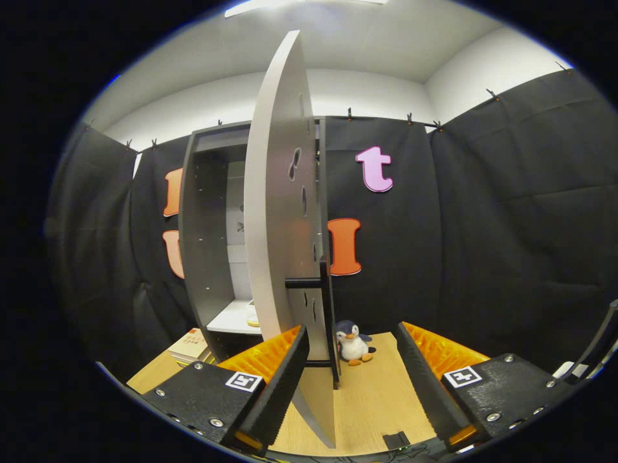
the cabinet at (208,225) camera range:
61.7 cm
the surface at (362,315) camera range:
103.3 cm
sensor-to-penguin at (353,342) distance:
66.7 cm
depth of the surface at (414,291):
101.0 cm
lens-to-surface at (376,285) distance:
103.4 cm
